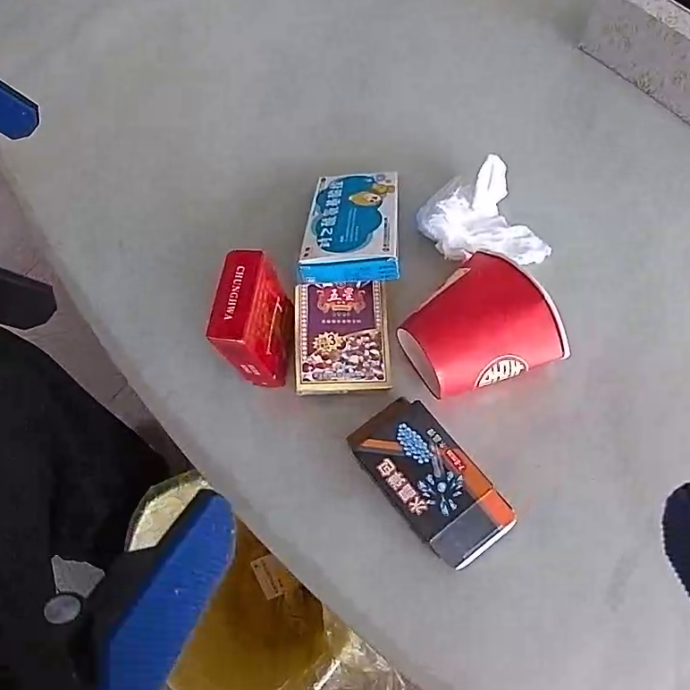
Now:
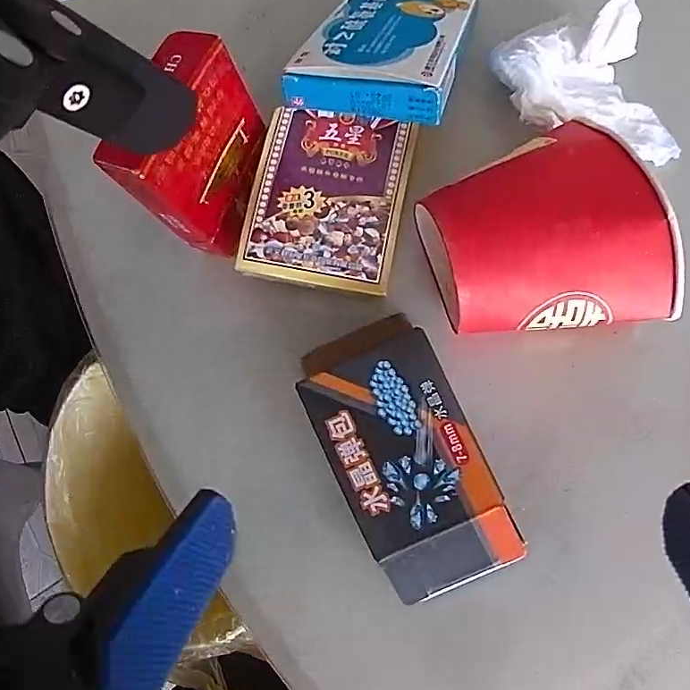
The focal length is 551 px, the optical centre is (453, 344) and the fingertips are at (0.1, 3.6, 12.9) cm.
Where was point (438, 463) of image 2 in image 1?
[449, 474]
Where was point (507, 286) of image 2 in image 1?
[463, 363]
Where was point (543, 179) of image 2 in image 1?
[468, 294]
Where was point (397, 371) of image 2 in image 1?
[411, 427]
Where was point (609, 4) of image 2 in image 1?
[484, 166]
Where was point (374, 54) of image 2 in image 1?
[351, 242]
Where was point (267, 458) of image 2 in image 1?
[340, 504]
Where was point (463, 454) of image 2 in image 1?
[462, 465]
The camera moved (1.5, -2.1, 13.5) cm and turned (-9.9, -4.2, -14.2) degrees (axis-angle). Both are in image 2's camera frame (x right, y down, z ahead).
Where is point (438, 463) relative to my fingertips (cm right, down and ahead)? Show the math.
Same point in image 1: (449, 474)
Lens distortion: small
Without the rotation = (449, 474) rotated by (9.9, 4.2, 14.2) degrees = (469, 378)
Parallax in y = 378 - 463 = -85 px
Pixels from centre = 378 - 344 = 34 px
Depth = (focal length · move down - pixels from centre · move ahead) / parallax = (551 · (-2.1) - 34 · 13.5) / (-85) = (-1157.1 - 459) / (-85) = -1616.1 / (-85) = 19.0 cm
Right of the camera = (x - centre x) · depth / focal length = (438 - 453) · 19.0 / 551 = -0.5 cm
Down from the camera = (y - centre y) · depth / focal length = (463 - 344) · 19.0 / 551 = 4.1 cm
From the fingertips = (right, down, depth) - fingertips = (-0.5, 4.1, 19.0) - (0.1, 3.6, 12.9) = (-0.6, 0.5, 6.1) cm
Between the fingers? no
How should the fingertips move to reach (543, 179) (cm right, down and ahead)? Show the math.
Same point in image 1: (468, 294)
Lens distortion: too large to triangulate
Estimated depth ≈ 18.9 cm
Right of the camera ≈ 3.2 cm
Down from the camera ≈ -5.9 cm
From the fingertips = (right, down, depth) - fingertips = (3.2, -5.9, 18.9) - (0.1, 3.6, 12.9) = (3.1, -9.5, 6.0) cm
Between the fingers? no
